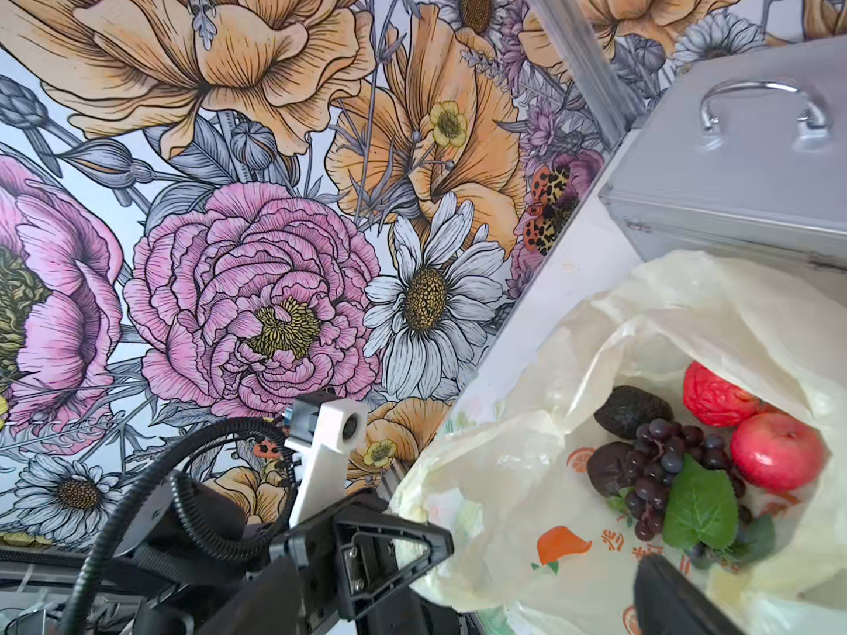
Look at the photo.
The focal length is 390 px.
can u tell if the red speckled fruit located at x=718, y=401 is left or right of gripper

right

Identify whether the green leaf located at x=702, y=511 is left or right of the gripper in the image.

right

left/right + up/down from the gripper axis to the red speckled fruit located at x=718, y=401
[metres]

right: 0.240, then down: 0.116

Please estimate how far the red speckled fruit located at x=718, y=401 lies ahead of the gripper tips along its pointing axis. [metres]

0.247

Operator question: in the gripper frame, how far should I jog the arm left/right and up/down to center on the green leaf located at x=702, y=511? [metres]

right: 0.204, then down: 0.175

